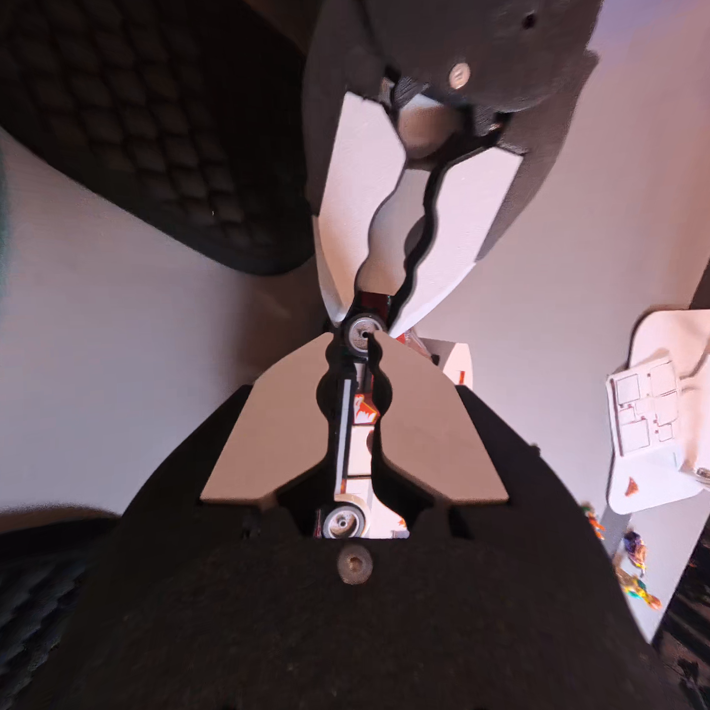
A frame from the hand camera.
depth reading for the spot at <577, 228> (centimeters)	25.8
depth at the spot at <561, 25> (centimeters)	9.1
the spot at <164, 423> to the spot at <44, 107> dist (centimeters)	17.4
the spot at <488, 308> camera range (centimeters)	24.9
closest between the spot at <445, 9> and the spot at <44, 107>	spot at <445, 9>
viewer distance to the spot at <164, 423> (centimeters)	19.7
